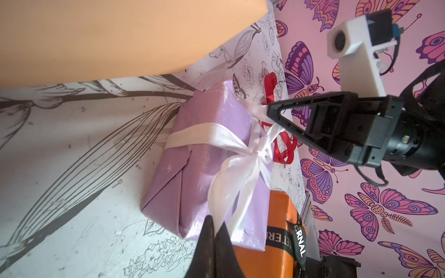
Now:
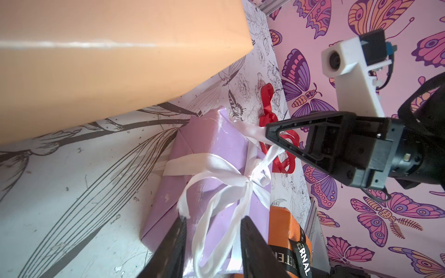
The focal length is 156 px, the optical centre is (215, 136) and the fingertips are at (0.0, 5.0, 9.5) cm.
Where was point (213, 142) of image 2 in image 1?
[219, 113]
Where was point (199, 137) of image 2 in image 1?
[204, 109]
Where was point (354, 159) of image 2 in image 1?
[352, 137]
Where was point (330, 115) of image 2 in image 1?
[332, 95]
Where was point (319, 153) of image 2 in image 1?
[319, 133]
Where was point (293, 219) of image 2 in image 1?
[291, 203]
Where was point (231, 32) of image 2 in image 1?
out of view
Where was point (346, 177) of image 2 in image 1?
[343, 155]
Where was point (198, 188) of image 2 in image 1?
[203, 156]
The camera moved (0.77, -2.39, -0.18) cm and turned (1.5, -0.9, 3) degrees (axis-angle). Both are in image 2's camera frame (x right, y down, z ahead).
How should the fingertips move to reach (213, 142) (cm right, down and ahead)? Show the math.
In image 1: (219, 113)
Lens distortion: small
Corrected for the turn = (219, 113) rotated by (-1.5, 0.9, -3) degrees = (220, 117)
Parallax in y = 117 - 142 = -25 px
Pixels from centre = 117 - 136 = -19 px
Depth = (focal length * move down - pixels from centre * move ahead) / parallax = (156 * (-2.39) - (-19) * (-0.18)) / (-25) = (-372.84 - 3.42) / (-25) = -376.26 / (-25) = 15.1 cm
Right of the camera = (x - centre x) * depth / focal length = (213 - 215) * 15.1 / 156 = -0.2 cm
Down from the camera = (y - centre y) * depth / focal length = (142 - 136) * 15.1 / 156 = 0.6 cm
Offset = (right, down, depth) - fingertips = (-0.2, 0.6, 15.1) - (0.0, 5.0, 9.5) = (-0.2, -4.4, 5.6) cm
Between the fingers? no
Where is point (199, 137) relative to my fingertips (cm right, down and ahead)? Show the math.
In image 1: (204, 109)
Lens distortion: small
Corrected for the turn = (204, 109) rotated by (-1.5, 0.9, -3) degrees = (205, 114)
Parallax in y = 114 - 137 = -23 px
Pixels from centre = 114 - 136 = -22 px
Depth = (focal length * move down - pixels from centre * move ahead) / parallax = (156 * (-2.39) - (-22) * (-0.18)) / (-23) = (-372.84 - 3.96) / (-23) = -376.8 / (-23) = 16.4 cm
Right of the camera = (x - centre x) * depth / focal length = (199 - 215) * 16.4 / 156 = -1.7 cm
Down from the camera = (y - centre y) * depth / focal length = (137 - 136) * 16.4 / 156 = 0.1 cm
Offset = (right, down, depth) - fingertips = (-1.7, 0.1, 16.4) - (0.0, 5.0, 9.5) = (-1.7, -4.9, 6.9) cm
Between the fingers? no
